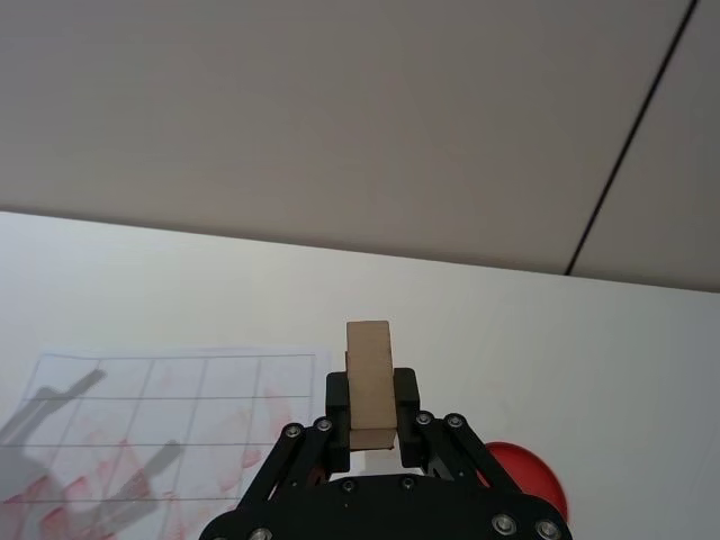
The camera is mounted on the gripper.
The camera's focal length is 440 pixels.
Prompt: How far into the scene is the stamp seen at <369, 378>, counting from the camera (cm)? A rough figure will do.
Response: I'd estimate 17 centimetres.

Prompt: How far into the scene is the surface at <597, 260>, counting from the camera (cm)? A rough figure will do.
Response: I'd estimate 39 centimetres.

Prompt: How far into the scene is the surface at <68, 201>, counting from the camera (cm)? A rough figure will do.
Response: I'd estimate 44 centimetres.

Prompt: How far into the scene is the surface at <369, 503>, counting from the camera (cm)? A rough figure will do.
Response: I'd estimate 11 centimetres.

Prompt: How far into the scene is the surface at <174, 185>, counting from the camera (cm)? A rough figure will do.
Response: I'd estimate 40 centimetres.

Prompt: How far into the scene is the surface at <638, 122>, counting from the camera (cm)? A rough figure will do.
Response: I'd estimate 30 centimetres.

